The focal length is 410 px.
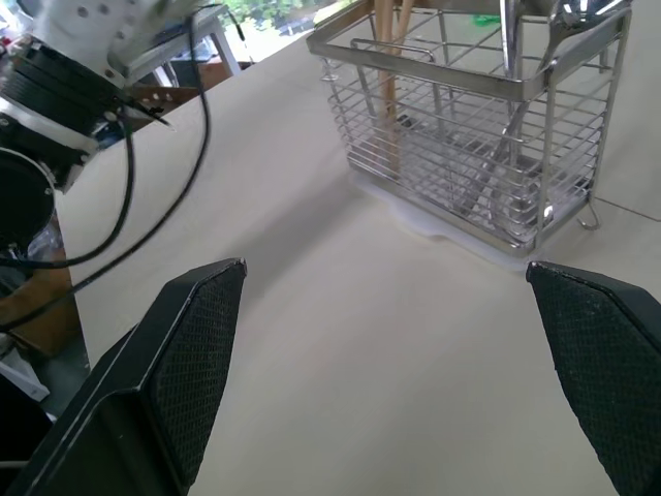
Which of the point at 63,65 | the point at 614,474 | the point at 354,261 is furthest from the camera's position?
the point at 354,261

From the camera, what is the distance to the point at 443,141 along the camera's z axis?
0.279 m

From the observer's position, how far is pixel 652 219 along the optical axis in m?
0.273

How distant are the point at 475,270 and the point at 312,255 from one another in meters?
0.134

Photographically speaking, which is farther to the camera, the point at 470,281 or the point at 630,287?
the point at 470,281

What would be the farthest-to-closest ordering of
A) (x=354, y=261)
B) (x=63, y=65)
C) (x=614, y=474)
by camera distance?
1. (x=354, y=261)
2. (x=63, y=65)
3. (x=614, y=474)

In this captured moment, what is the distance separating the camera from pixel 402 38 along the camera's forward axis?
32.6cm

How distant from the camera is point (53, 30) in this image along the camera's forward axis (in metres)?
0.242

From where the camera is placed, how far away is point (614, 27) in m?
0.211

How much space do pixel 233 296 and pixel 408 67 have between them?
0.640 ft

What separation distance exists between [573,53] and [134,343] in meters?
0.233

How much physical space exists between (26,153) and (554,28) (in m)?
0.320

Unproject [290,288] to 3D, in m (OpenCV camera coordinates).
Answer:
(-0.028, 0.033, 0.332)

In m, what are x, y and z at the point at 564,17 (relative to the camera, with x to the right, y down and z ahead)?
(0.125, -0.121, 0.211)

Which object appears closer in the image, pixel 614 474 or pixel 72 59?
pixel 614 474

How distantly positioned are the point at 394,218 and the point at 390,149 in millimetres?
59

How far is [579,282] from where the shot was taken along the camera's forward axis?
0.081 metres

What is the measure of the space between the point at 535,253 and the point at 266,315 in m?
0.202

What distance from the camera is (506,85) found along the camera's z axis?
7.56 inches

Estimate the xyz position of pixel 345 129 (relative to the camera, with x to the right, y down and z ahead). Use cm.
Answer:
(1.9, -11.1, 38.4)

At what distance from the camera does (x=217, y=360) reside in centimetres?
8.1

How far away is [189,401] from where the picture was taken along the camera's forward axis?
2.67 inches
